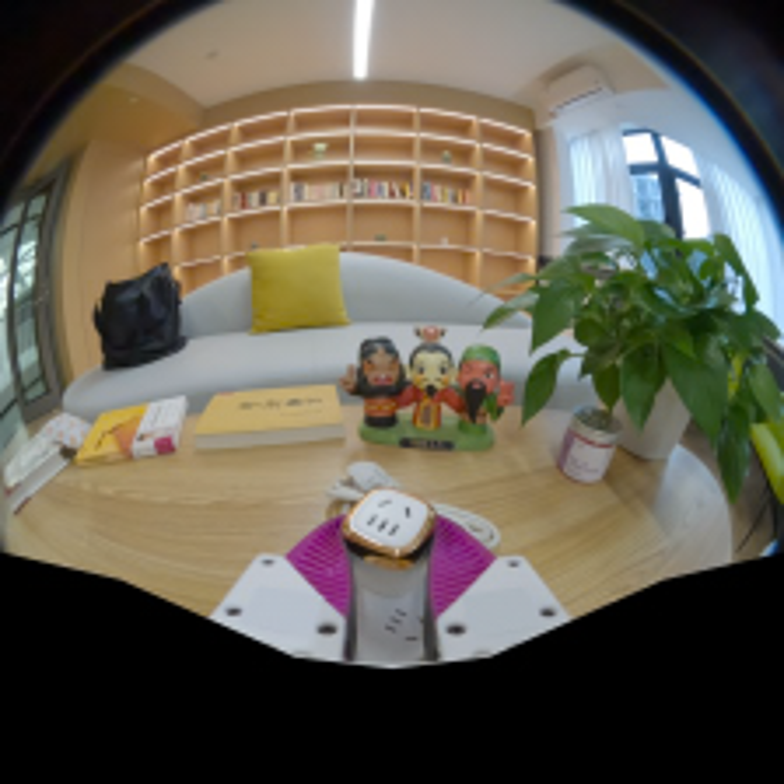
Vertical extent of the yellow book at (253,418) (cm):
3
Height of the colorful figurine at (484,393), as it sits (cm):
11
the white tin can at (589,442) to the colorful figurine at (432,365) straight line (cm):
20
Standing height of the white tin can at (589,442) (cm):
7
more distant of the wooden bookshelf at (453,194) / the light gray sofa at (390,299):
wooden bookshelf
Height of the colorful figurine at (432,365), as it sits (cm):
12
